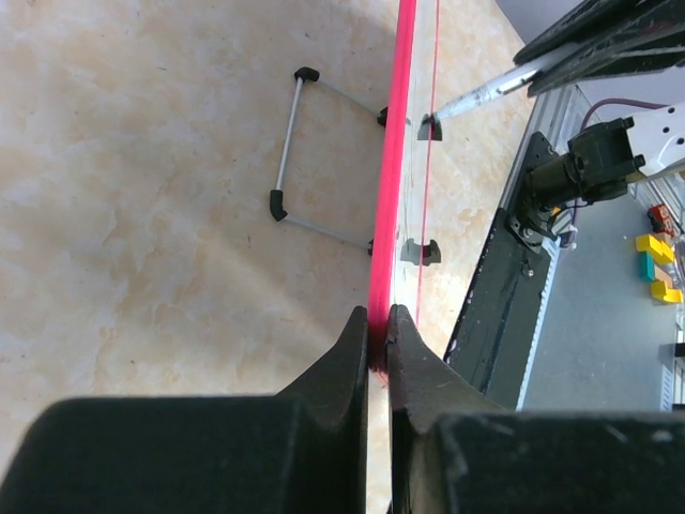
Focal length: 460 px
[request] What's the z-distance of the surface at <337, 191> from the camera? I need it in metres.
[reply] About 0.435m
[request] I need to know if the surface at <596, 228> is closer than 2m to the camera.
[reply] Yes
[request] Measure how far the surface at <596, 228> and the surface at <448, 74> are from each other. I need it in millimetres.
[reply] About 367mm
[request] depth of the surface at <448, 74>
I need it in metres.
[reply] About 0.584m
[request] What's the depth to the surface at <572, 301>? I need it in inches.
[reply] About 24.9in
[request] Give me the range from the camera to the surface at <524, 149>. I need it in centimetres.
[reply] About 64.9cm
